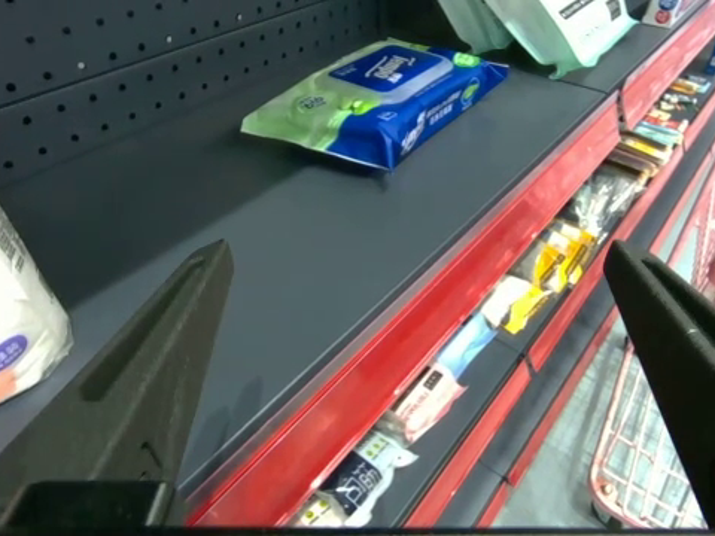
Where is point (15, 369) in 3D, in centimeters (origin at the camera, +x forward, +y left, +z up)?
(23.1, 15.7, -4.7)

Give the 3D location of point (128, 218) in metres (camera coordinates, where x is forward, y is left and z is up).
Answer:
(0.336, 0.153, 0.034)

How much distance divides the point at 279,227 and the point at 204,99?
18.7 cm

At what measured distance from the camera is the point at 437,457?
64.7 centimetres

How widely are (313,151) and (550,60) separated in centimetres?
26.9

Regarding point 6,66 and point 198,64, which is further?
point 198,64

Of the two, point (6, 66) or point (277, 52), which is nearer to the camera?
point (6, 66)

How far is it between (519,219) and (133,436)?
311mm

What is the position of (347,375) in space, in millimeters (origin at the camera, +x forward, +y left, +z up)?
(243, 4, -54)

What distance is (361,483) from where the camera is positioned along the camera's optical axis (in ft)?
1.845

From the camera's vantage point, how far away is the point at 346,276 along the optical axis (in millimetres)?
284

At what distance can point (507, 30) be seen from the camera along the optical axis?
1.630 feet

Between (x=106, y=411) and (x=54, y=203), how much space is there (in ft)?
1.058

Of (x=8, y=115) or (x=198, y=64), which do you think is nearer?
(x=8, y=115)

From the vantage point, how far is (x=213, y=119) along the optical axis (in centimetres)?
42.5

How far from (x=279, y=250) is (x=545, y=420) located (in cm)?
98.7

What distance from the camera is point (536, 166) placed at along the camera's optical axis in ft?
1.176

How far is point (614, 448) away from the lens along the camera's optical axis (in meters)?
1.099

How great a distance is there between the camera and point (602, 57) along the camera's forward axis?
51.1 centimetres

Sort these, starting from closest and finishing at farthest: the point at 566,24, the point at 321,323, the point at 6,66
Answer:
the point at 321,323
the point at 6,66
the point at 566,24

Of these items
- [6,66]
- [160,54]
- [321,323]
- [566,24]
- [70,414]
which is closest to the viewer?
[70,414]

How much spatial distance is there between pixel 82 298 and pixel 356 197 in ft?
0.590

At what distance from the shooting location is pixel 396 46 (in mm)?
430
